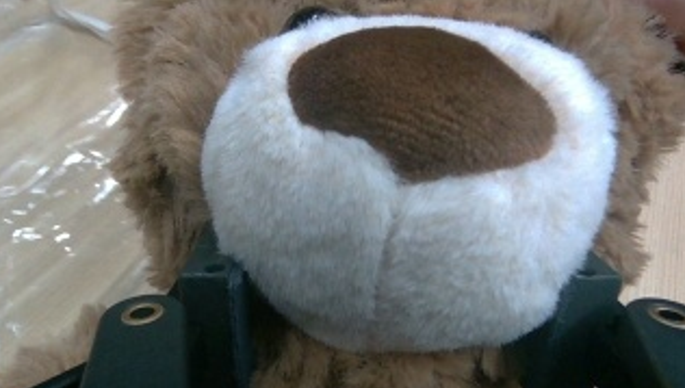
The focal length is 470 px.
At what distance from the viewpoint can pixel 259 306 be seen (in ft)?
0.269

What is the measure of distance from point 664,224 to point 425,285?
0.855 feet

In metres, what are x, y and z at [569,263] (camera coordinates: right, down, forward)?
(0.035, 0.011, 0.073)

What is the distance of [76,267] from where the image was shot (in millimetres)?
212

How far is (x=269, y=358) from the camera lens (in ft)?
0.276

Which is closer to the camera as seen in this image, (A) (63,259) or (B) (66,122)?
(A) (63,259)

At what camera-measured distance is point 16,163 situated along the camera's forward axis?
0.810 ft

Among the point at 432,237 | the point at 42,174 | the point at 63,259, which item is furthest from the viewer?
the point at 42,174

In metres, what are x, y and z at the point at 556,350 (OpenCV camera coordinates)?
(0.035, 0.026, 0.076)

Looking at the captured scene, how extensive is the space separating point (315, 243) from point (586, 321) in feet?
0.150

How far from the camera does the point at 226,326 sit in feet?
0.244

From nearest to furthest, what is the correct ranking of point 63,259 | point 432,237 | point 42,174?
point 432,237 → point 63,259 → point 42,174

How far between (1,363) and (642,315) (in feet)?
0.715

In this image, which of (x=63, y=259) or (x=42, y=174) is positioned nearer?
(x=63, y=259)

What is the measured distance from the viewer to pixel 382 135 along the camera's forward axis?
68 millimetres

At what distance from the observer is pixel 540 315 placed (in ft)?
0.243

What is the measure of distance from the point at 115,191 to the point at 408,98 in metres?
0.215

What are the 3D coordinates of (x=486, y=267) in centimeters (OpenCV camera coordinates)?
(2.1, 1.1, 6.9)

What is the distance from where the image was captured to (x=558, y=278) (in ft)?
0.239

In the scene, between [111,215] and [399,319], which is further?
[111,215]

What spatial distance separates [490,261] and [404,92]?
28 millimetres

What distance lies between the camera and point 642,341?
0.064 metres

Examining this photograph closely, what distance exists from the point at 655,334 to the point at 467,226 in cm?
3.0
